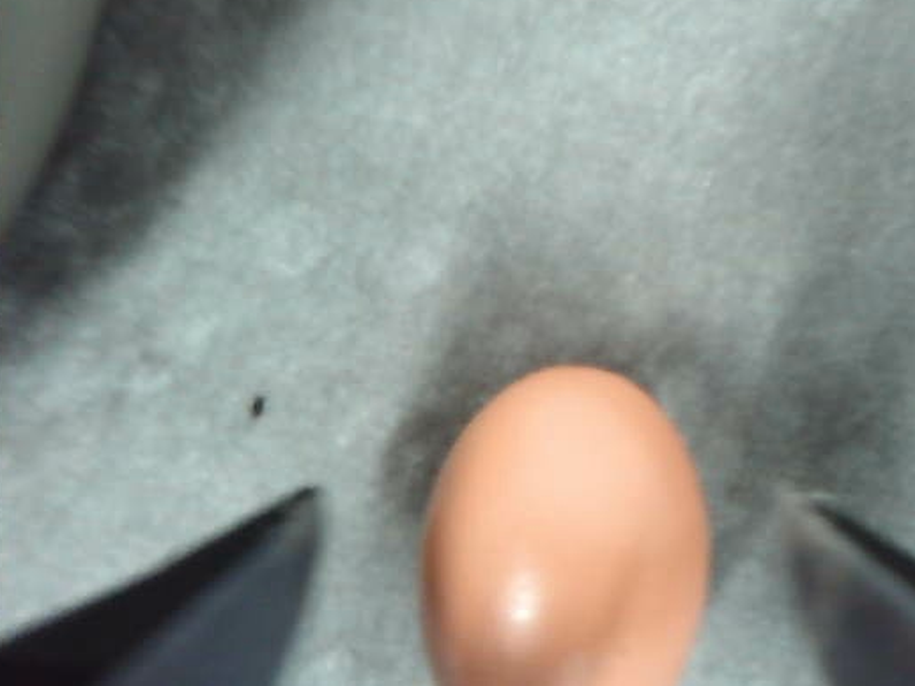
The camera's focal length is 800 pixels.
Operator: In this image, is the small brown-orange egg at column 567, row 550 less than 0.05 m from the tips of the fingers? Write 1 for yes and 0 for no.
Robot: 1
